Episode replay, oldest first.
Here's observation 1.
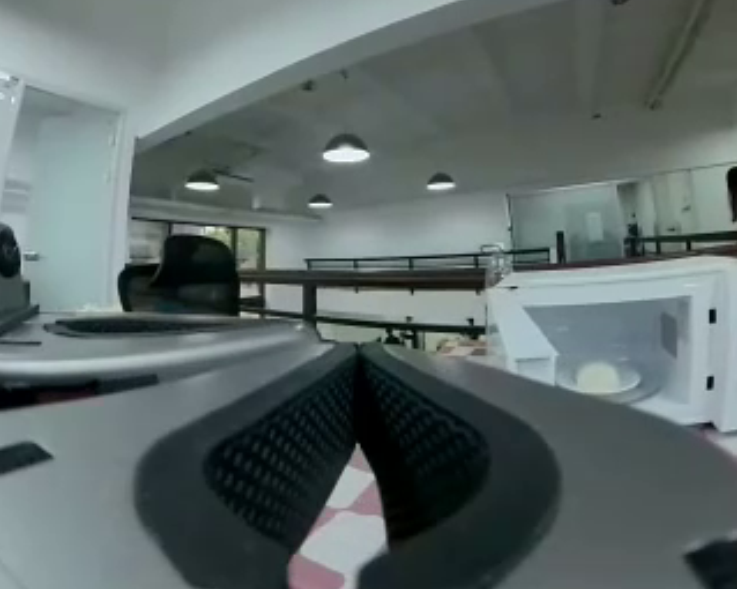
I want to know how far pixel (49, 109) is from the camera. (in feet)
~6.9 feet
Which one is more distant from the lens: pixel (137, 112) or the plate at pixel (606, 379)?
pixel (137, 112)
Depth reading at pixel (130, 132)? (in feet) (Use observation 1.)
~8.3 feet
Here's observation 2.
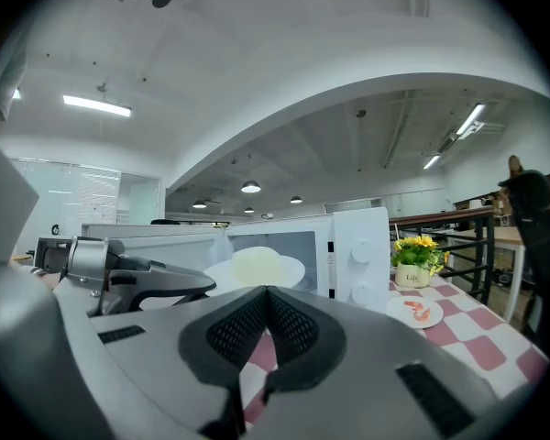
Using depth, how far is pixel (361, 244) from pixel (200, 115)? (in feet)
~10.9 feet
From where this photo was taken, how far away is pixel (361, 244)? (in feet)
~0.7 feet
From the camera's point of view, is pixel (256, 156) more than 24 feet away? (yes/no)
no
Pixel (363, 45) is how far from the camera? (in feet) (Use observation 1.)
~4.8 feet
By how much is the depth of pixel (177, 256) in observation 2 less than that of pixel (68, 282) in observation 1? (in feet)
7.2 feet
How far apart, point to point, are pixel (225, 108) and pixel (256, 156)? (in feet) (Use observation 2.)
~7.0 feet
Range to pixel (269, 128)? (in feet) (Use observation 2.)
~4.7 feet
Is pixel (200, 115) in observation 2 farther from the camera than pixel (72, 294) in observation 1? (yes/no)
no
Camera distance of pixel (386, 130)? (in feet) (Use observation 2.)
~9.3 feet
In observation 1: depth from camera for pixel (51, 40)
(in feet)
~5.7 feet
